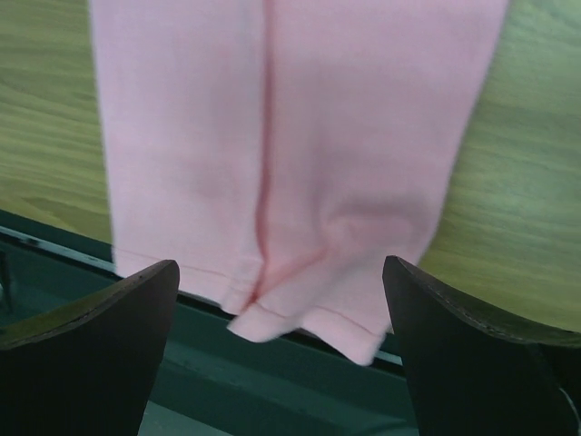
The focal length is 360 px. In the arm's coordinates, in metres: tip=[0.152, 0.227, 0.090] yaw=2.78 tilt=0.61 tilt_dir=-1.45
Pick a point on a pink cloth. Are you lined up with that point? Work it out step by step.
Pink cloth: pixel (283, 135)
Spot straight below the gripper: (320, 215)
Error right in the picture ≈ -0.020 m
Error up in the picture ≈ 0.046 m
Picture right, in the arm's axes = (cos(yaw), sin(yaw)) = (cos(2.78), sin(2.78)) = (-0.935, 0.354)
Picture up, in the arm's axes = (-sin(yaw), cos(yaw)) = (-0.354, -0.935)
Move = error right * picture right + error up * picture up = -0.020 * (-0.935, 0.354) + 0.046 * (-0.354, -0.935) = (0.002, -0.050) m
Target = tip + move = (0.152, 0.227) + (0.002, -0.050) = (0.154, 0.177) m
Length of the move = sqrt(0.002^2 + (-0.050)^2) = 0.050 m
Lined up (within 0.02 m)? 0.050 >= 0.02, so no
